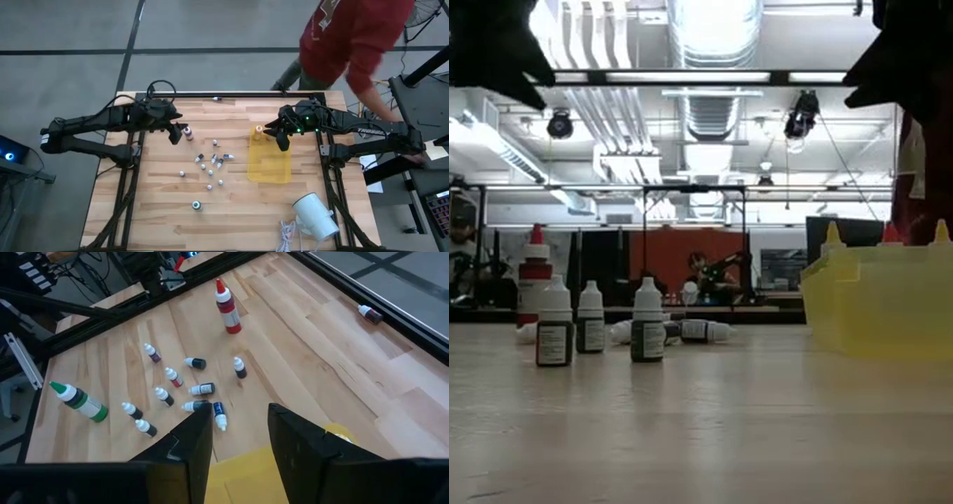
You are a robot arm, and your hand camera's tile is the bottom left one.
> How far are the tips of the gripper jaws from the red-topped bottle at (228, 308)?
It measures 0.36m.
